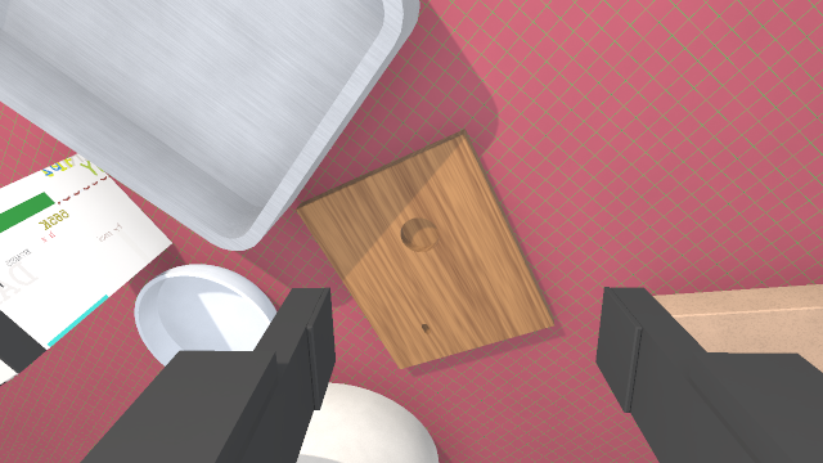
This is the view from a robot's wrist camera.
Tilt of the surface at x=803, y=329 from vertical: 90°
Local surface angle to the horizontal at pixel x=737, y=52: 0°
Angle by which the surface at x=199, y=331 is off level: 0°
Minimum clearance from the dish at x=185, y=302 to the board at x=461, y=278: 6 centimeters
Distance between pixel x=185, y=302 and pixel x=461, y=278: 21 centimeters
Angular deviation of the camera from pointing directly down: 30°
